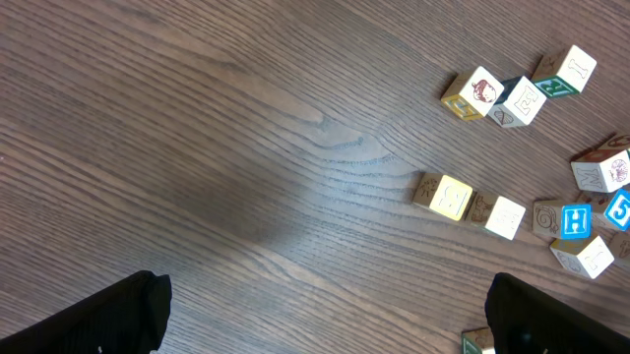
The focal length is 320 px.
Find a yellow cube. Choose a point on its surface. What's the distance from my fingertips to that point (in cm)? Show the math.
Where the fingertips would meet: at (313, 290), depth ≈ 9.5 cm
Yellow cube: at (443, 195), depth ≈ 26.1 cm
Ahead = object depth − fingertip depth = 26.1 − 9.5 = 16.6 cm
Right of the fingertips ≈ 10.5 cm
Down from the fingertips ≈ -2.0 cm
Distance = √(ahead² + right² + down²) = √(16.6² + 10.5² + (-2.0)²) = 19.7 cm
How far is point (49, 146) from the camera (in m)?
0.236
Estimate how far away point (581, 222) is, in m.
0.286
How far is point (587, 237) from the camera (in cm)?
29.5
